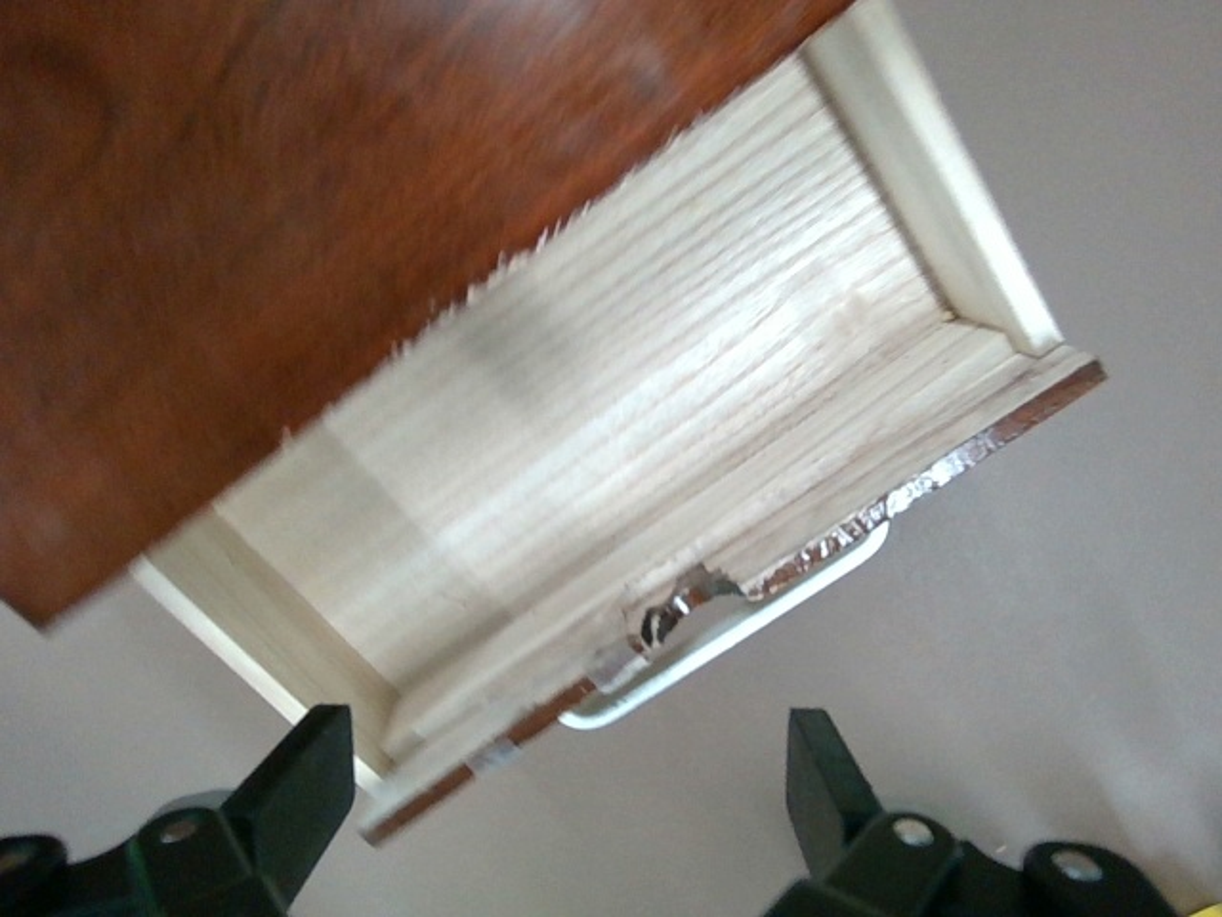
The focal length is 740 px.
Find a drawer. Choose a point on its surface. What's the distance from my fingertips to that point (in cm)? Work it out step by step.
Where the fingertips would meet: at (570, 746), depth ≈ 16.4 cm
Drawer: at (791, 329), depth ≈ 30.1 cm
Ahead = object depth − fingertip depth = 30.1 − 16.4 = 13.7 cm
Right of the fingertips ≈ 8.1 cm
Down from the fingertips ≈ -11.8 cm
Distance = √(ahead² + right² + down²) = √(13.7² + 8.1² + (-11.8)²) = 19.8 cm
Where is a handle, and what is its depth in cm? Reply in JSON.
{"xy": [600, 715], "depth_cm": 32.3}
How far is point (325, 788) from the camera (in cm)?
13.6
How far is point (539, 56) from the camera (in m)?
0.189
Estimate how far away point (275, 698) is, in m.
0.270
